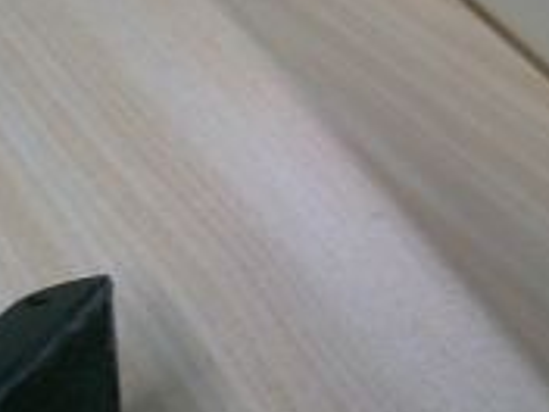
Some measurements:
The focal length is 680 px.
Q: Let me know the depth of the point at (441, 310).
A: 10.6 cm
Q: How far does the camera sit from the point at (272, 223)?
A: 11.8 cm
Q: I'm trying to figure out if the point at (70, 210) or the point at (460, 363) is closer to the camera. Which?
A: The point at (460, 363)
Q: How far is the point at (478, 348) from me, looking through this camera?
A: 10.2 cm
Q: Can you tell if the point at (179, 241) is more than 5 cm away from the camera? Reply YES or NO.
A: YES
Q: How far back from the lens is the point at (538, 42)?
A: 13.9 cm
